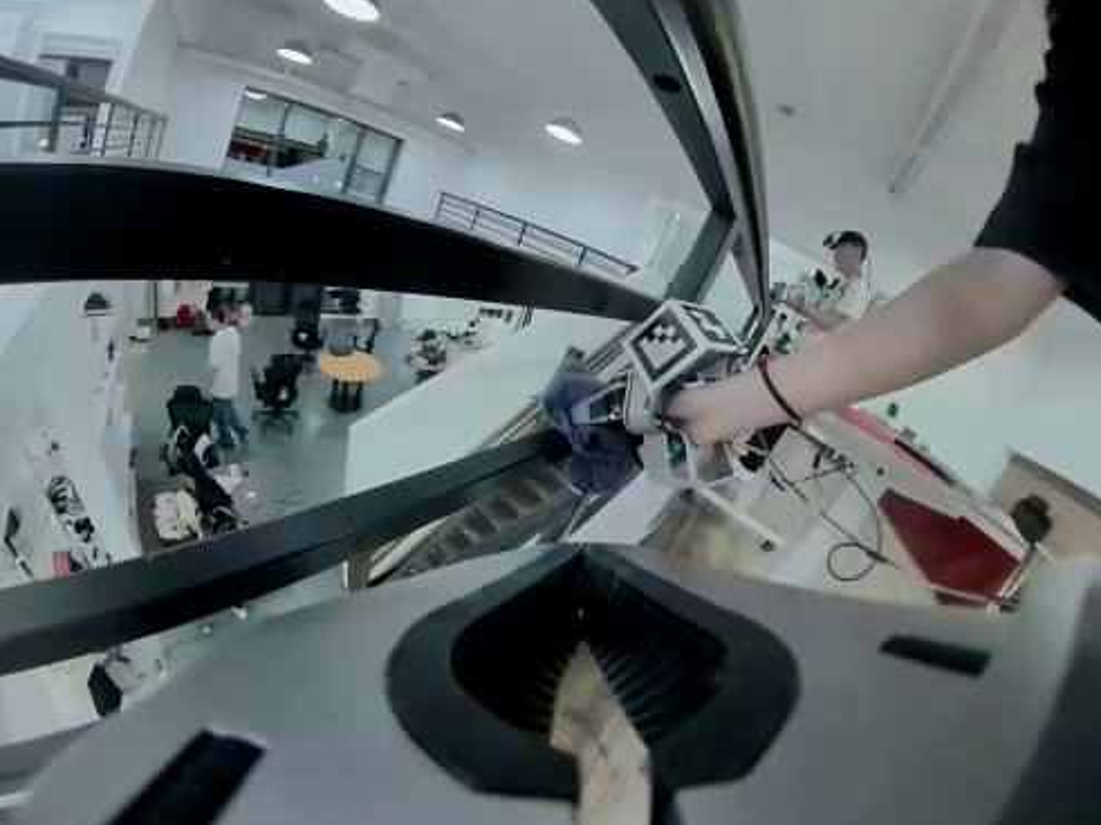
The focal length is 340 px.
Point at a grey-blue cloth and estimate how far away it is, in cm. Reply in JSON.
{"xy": [604, 449], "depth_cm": 35.6}
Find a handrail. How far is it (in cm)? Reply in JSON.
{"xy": [294, 552], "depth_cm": 16.7}
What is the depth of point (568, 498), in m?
0.590
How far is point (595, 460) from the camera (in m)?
0.371
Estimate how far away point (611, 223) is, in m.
5.812
